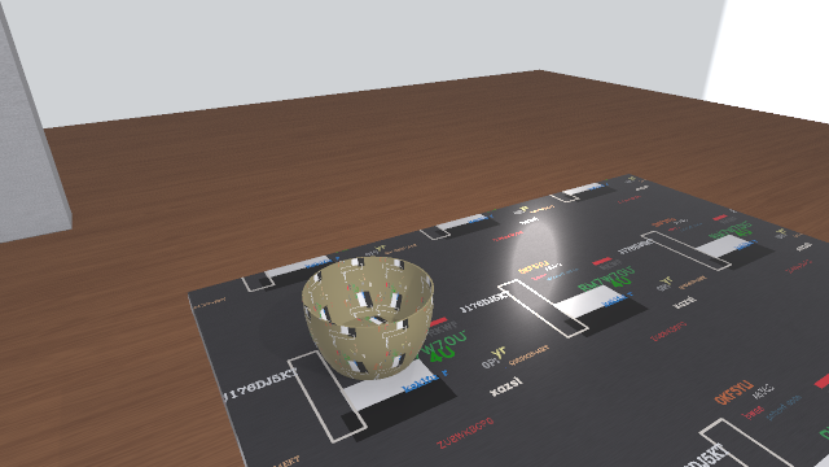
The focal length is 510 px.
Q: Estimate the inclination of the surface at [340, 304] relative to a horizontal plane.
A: 74 deg
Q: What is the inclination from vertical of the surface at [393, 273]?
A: 4 deg
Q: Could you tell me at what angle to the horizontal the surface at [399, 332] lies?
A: 87 deg
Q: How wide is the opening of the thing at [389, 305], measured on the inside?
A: 13.4 cm
